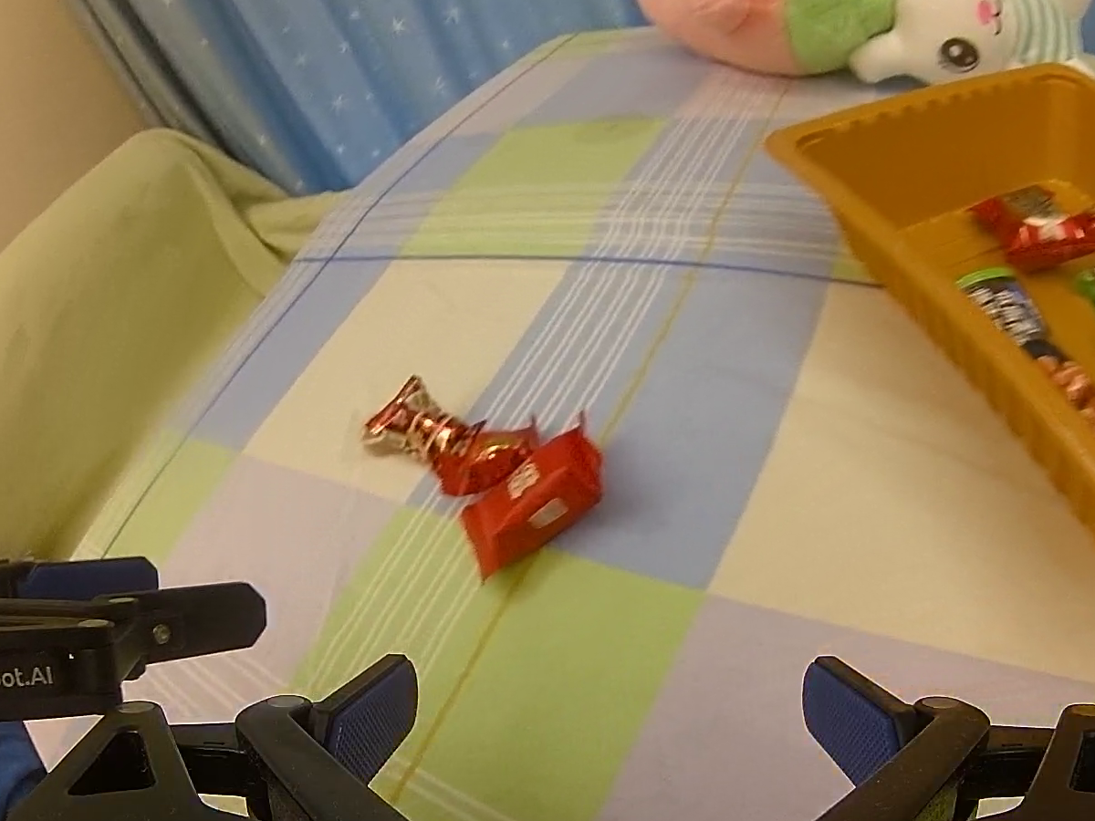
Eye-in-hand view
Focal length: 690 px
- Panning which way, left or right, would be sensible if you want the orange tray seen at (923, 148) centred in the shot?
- right
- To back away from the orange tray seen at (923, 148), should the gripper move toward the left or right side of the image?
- left
